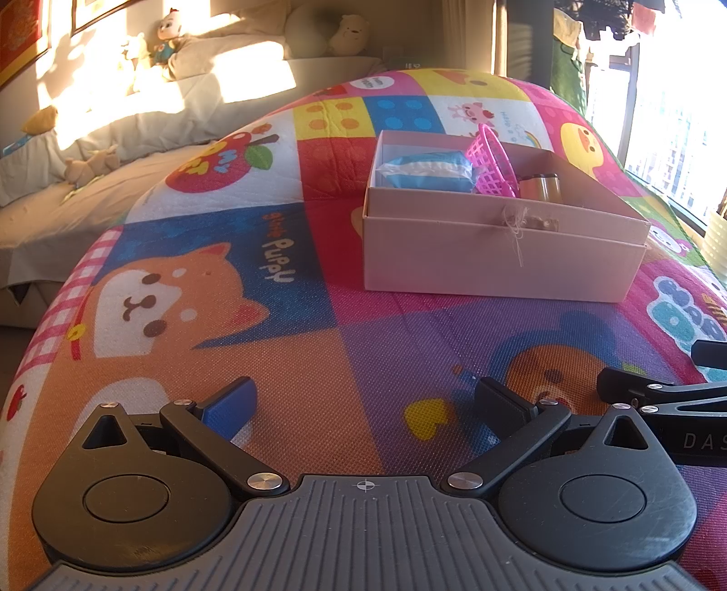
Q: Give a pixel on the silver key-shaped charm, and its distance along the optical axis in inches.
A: The camera can't see the silver key-shaped charm from here.
Q: Judging from the image, how far is the pink cardboard box @ (500, 268) from the spot at (594, 305)? Use a full sentence.
A: The direct distance between the pink cardboard box @ (500, 268) and the spot at (594, 305) works out to 3.4 in.
Q: How far does the camera sit from the blue packet? Use a full sentence.
A: The blue packet has a depth from the camera of 9.4 in.
Q: Give the pixel coordinates of the colourful cartoon play mat.
A: (282, 346)
